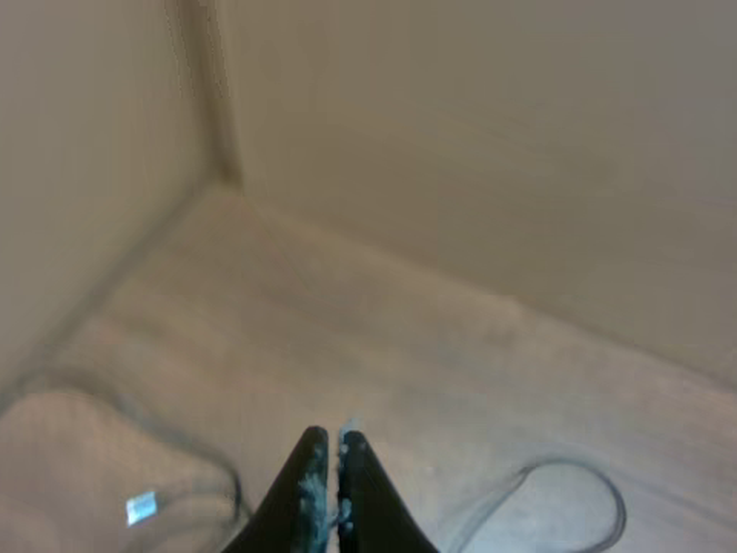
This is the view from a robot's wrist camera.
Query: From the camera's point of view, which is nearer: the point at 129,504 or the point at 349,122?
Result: The point at 129,504
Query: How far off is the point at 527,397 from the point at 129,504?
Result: About 18.2 inches
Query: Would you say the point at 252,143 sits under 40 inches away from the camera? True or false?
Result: True
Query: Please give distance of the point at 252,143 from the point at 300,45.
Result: About 7.3 inches
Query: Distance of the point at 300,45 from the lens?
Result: About 21.5 inches
